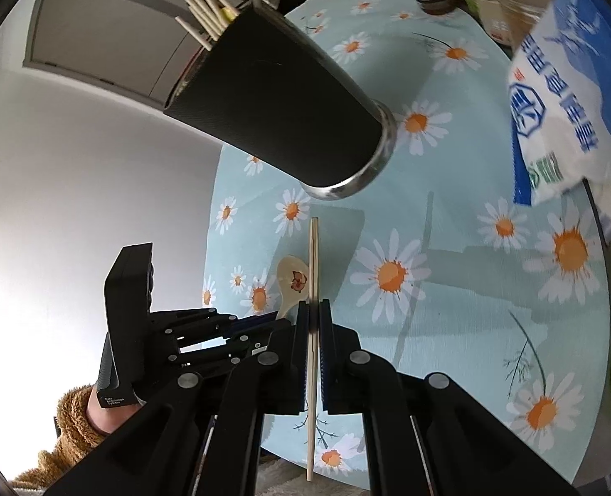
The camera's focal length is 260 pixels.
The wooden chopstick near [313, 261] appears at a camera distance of 0.131m.
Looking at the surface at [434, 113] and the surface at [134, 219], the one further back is the surface at [134, 219].
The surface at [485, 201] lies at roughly 0.140m from the camera.
